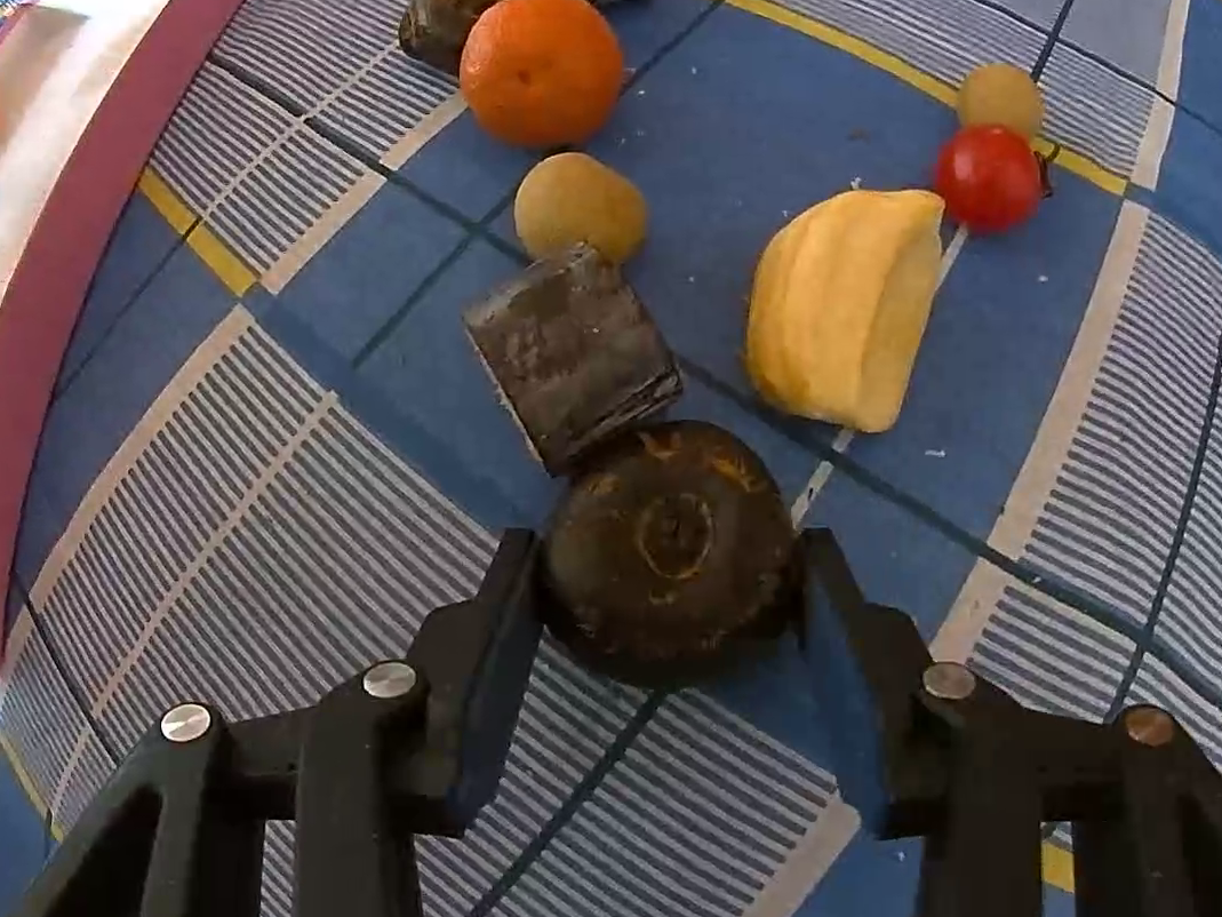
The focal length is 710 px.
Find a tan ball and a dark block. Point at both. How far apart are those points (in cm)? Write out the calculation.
Tan ball: at (580, 207), depth ≈ 13.9 cm
Dark block: at (570, 352), depth ≈ 11.2 cm
Offset in the image plane ≈ 3.0 cm
Depth offset = 13.9 - 11.2 = 2.7 cm
Distance = √(offset in the image plane² + depth offset²) = √(3.0² + 2.7²) = 4.0 cm
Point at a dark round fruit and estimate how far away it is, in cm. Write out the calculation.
Pixel: (671, 556)
Opposite edges: (551, 592), (782, 499)
Span in the image = √((782 - 551)² + (592 - 499)²) = 249 px
Actual span ≈ 4.0 cm
Distance = focal length × actual span / span in the image = 710 × 4.0 / 249 = 11.4 cm
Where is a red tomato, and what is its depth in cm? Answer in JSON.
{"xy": [988, 178], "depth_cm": 14.3}
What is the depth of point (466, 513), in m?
0.13
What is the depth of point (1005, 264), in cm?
15.1
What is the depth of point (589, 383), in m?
0.11
